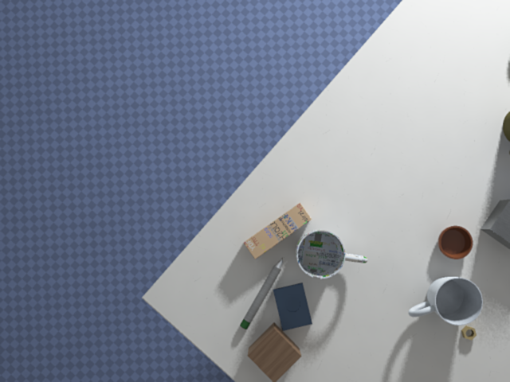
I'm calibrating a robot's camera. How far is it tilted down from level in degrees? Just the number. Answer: 86
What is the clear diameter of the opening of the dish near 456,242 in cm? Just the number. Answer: 4.8
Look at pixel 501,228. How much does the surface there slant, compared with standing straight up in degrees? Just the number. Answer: 90
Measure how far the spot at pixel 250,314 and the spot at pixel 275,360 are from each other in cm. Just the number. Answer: 8.5
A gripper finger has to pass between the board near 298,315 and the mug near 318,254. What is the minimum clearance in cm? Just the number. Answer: 2.0
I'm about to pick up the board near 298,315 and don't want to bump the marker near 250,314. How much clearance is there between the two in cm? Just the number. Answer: 0.5
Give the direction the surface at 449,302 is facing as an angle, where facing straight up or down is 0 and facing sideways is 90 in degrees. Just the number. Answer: 0
